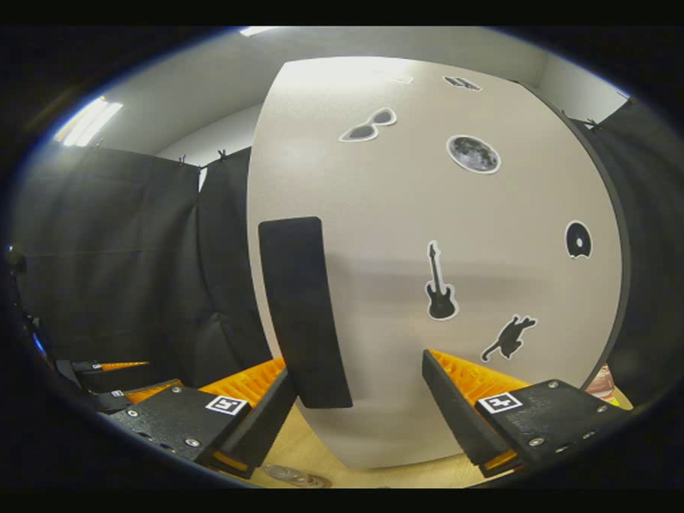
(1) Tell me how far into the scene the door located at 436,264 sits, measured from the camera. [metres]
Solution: 0.135
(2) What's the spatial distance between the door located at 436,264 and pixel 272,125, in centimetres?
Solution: 17.9
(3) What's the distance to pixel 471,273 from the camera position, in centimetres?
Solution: 13.1
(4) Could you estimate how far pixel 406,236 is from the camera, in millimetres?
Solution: 137
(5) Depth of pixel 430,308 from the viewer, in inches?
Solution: 5.3
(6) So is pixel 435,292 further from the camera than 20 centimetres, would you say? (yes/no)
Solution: No.
